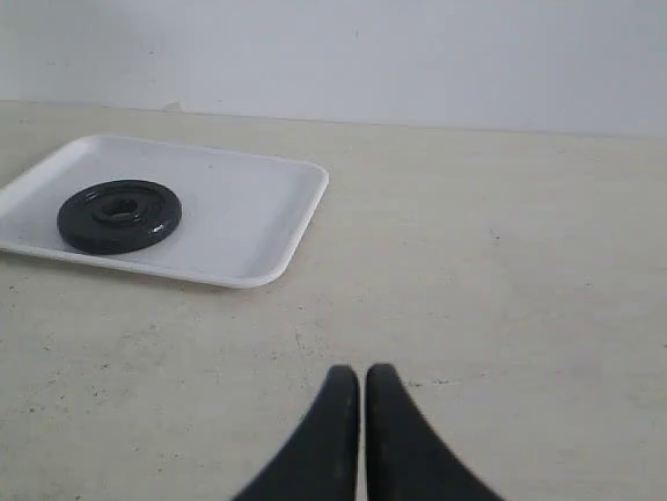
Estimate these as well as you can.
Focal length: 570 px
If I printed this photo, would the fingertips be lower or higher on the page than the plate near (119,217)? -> Lower
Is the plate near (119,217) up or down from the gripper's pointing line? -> Down
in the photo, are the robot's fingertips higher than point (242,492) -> Yes
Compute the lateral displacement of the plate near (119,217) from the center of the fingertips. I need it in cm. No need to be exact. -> Left 19 cm
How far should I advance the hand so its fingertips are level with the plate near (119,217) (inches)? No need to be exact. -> About 13 in
